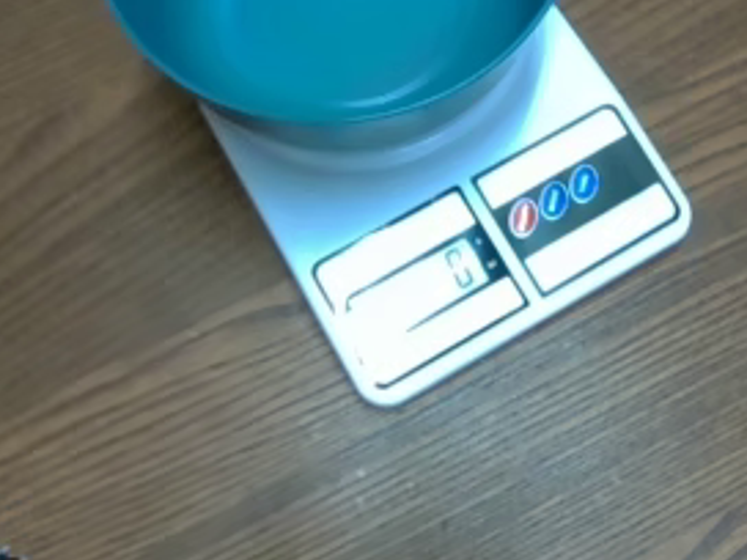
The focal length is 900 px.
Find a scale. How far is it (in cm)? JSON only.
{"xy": [449, 231], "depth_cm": 35.1}
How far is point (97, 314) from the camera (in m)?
0.364
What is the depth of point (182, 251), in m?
0.372
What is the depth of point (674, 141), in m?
0.385
